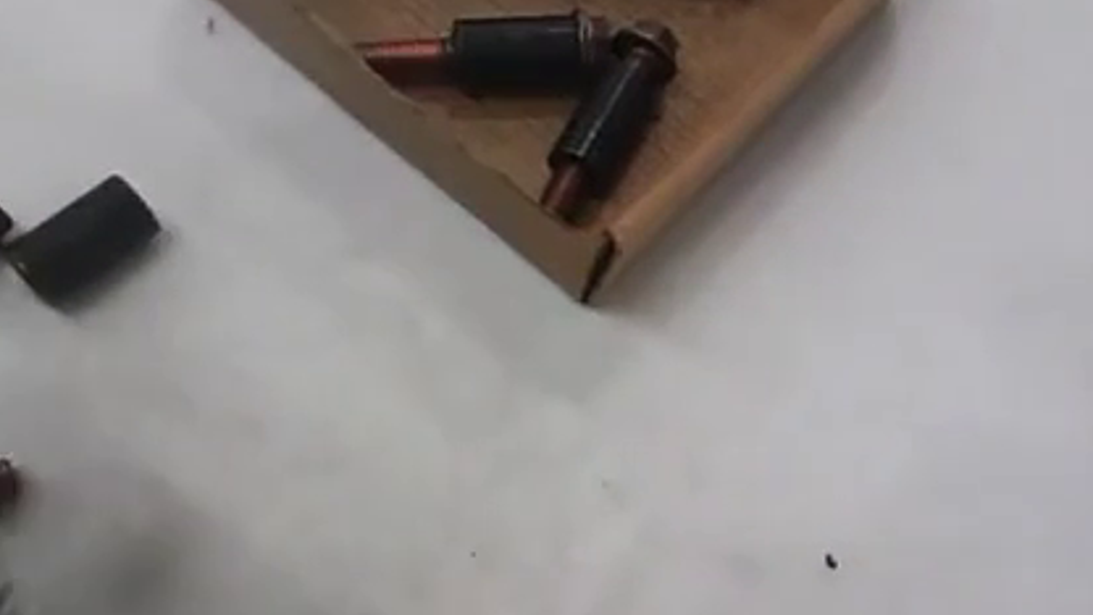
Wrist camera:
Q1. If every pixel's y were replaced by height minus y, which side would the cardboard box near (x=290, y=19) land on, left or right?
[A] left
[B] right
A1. [A]

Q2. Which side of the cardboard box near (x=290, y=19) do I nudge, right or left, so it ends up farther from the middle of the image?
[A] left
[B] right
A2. [B]

